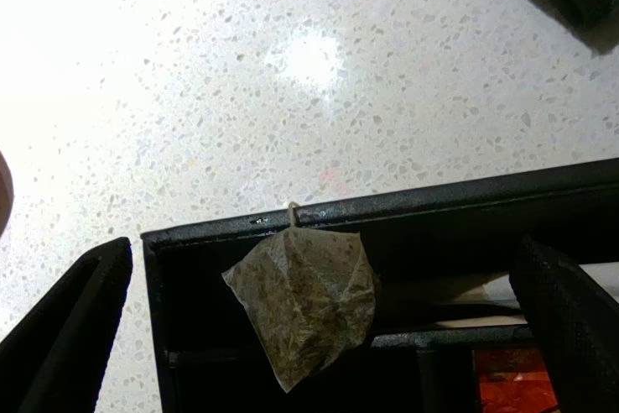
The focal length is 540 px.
To be in the horizontal centre of the wrist-camera image, the black compartment box @ (498, 187) would need to be nudged to the left.
For the brownish tea bag @ (299, 310) to get to the black compartment box @ (498, 187), it must be dragged across the image to the right.
Sliding the black compartment box @ (498, 187) over to the brownish tea bag @ (299, 310) would move it in the image in this vertical direction: down.
